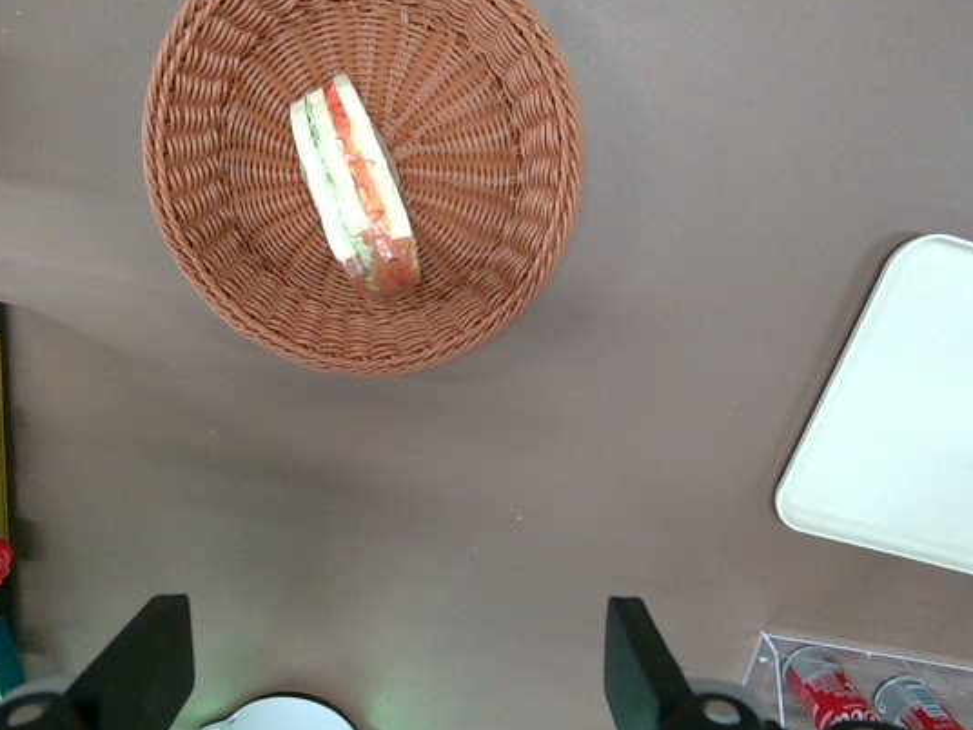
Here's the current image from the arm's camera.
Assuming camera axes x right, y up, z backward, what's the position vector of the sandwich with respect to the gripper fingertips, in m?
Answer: -0.050, 0.172, -0.267
